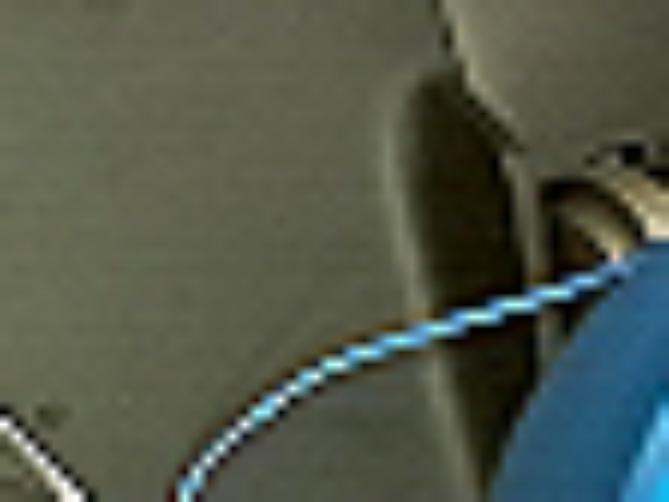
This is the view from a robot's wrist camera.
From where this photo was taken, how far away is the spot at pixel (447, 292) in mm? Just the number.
421
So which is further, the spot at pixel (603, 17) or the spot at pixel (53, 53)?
spot at pixel (603, 17)
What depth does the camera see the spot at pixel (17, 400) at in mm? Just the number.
387
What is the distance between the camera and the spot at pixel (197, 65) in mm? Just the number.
419
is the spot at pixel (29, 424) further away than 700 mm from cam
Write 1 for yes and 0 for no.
0
